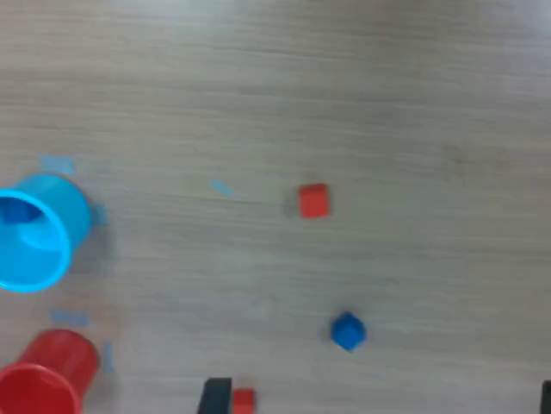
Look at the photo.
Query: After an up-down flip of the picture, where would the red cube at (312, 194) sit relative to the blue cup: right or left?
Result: right
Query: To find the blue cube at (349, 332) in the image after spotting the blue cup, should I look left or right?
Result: right
